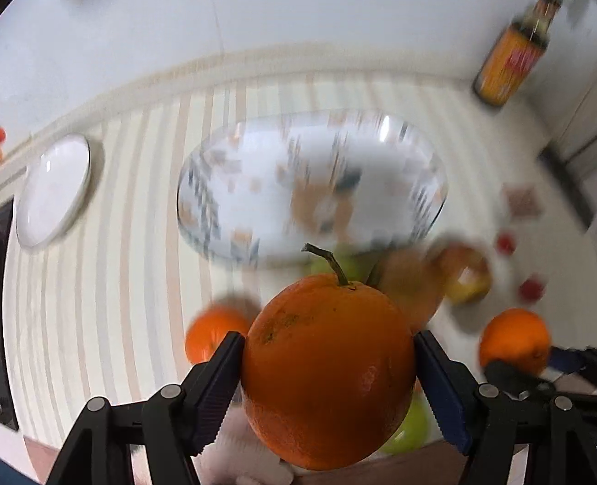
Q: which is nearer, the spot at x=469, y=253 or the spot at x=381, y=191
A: The spot at x=469, y=253.
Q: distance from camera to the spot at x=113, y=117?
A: Around 0.335 m.
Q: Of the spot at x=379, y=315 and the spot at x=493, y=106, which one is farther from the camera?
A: The spot at x=493, y=106.
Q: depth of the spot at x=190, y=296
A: Around 0.261 m.
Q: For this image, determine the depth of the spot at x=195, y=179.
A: Around 0.280 m.
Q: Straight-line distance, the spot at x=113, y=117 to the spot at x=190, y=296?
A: Around 0.316 m.
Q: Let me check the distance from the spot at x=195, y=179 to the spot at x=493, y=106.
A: Around 0.457 m.
